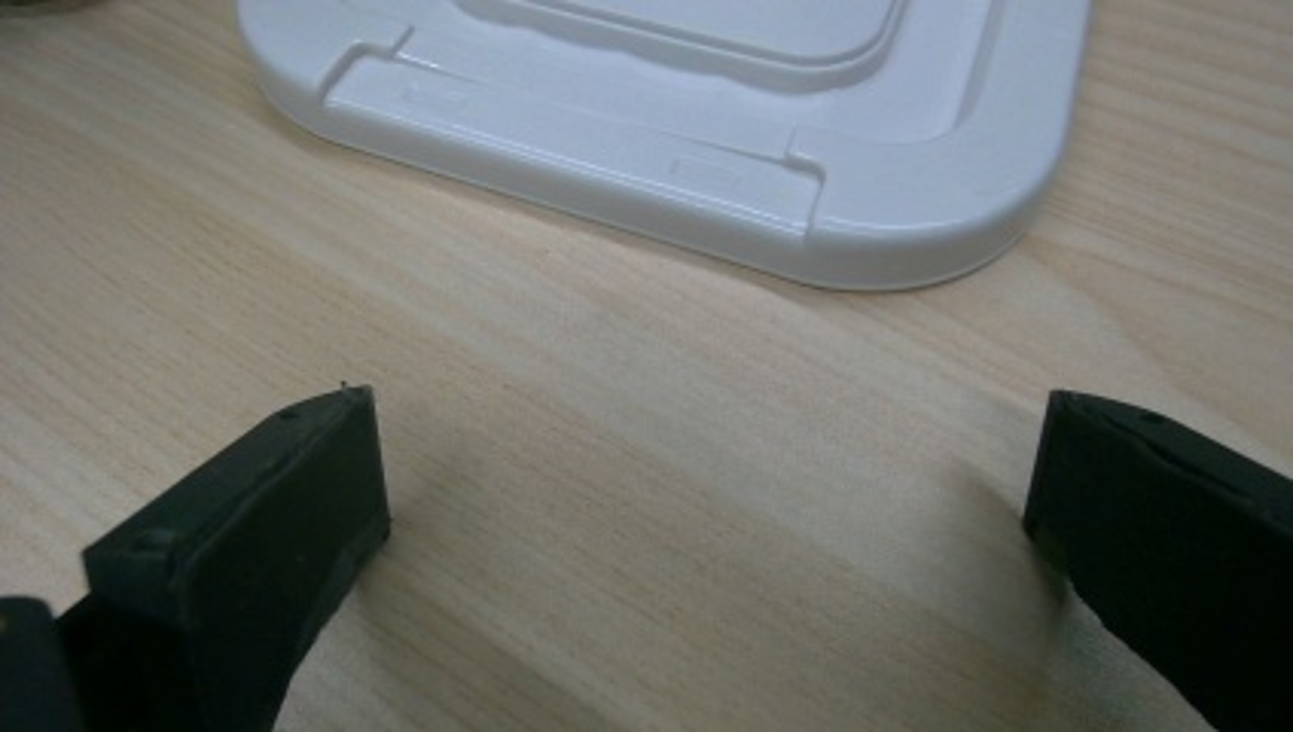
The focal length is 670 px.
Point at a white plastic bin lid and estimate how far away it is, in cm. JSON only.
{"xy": [818, 138], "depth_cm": 11.4}
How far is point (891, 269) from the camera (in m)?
0.110
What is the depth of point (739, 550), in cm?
9.5
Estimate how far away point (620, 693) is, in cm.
8.6
